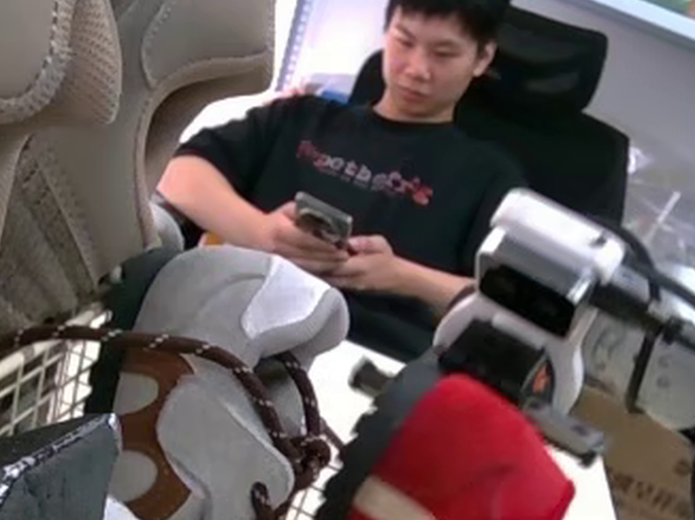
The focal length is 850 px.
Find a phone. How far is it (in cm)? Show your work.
Pixel: (322, 220)
Edges: (295, 206), (350, 234)
Size in pixels = sqrt((350 - 295)^2 + (234 - 206)^2) = 62 px
Actual size ≈ 7.7 cm
Distance from the camera = focal length * actual size / size in pixels = 850 * 7.7 / 62 = 105.6 cm
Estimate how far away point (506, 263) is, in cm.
31.5
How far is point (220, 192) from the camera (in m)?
1.205
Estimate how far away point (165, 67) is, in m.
0.226
